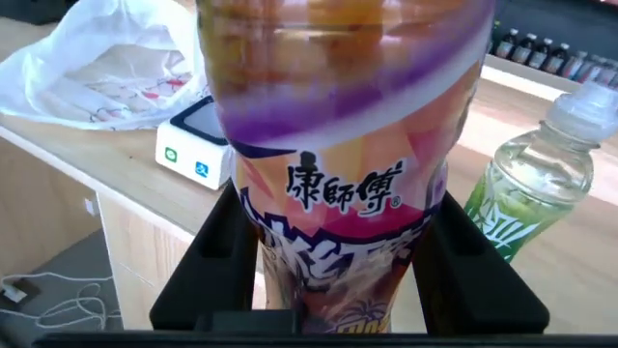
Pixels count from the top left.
What is the depth value of the tea bottle at 348,164, in cm?
6.6 cm
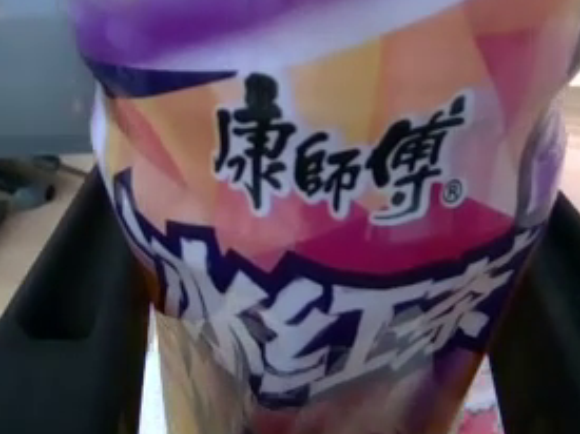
What is the depth value of the bottle at 346,201, in cm?
7.2 cm
